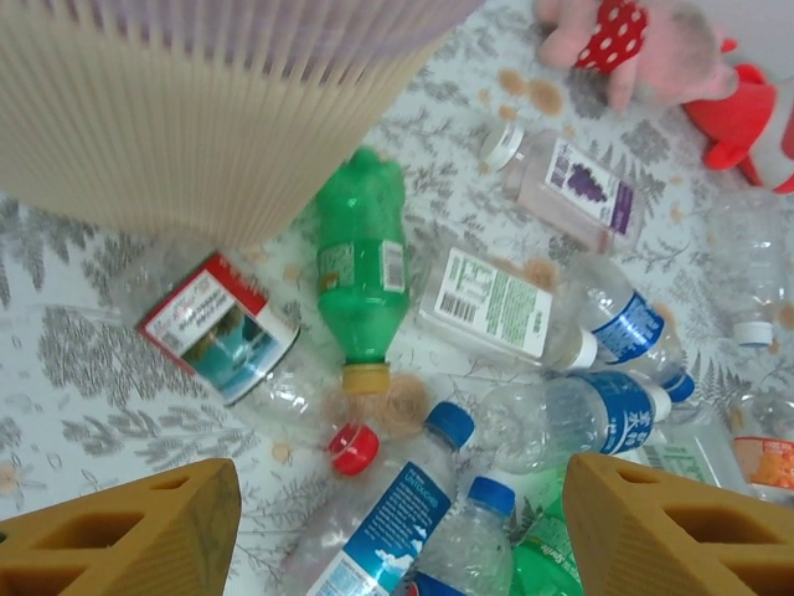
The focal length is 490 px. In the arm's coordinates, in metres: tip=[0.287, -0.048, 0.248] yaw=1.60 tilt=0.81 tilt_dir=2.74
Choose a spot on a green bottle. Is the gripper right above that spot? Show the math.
Green bottle: pixel (359, 267)
Spot straight below the gripper: (251, 450)
Offset right in the picture ≈ 0.050 m
Offset up in the picture ≈ 0.108 m
Picture right, in the arm's axes = (cos(yaw), sin(yaw)) = (cos(1.60), sin(1.60)) = (-0.029, 1.000)
Picture up, in the arm's axes = (-sin(yaw), cos(yaw)) = (-1.000, -0.029)
Move = offset right × picture right + offset up × picture up = 0.050 × (-0.029, 1.000) + 0.108 × (-1.000, -0.029) = (-0.109, 0.047) m
New position = tip + move = (0.287, -0.048) + (-0.109, 0.047) = (0.178, -0.001) m
Distance to move = √((-0.109)² + 0.047²) = 0.119 m
Lined up (within 0.02 m)? 0.119 ≥ 0.02, so no
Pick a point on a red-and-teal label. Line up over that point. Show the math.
Red-and-teal label: pixel (223, 329)
Spot straight below the gripper: (251, 450)
Offset right in the picture ≈ -0.026 m
Offset up in the picture ≈ 0.062 m
Picture right, in the arm's axes = (cos(yaw), sin(yaw)) = (cos(1.60), sin(1.60)) = (-0.029, 1.000)
Picture up, in the arm's axes = (-sin(yaw), cos(yaw)) = (-1.000, -0.029)
Move = offset right × picture right + offset up × picture up = -0.026 × (-0.029, 1.000) + 0.062 × (-1.000, -0.029) = (-0.061, -0.028) m
New position = tip + move = (0.287, -0.048) + (-0.061, -0.028) = (0.226, -0.076) m
Distance to move = √((-0.061)² + (-0.028)²) = 0.067 m
Lined up before moving (within 0.02 m)? 0.067 ≥ 0.02, so no
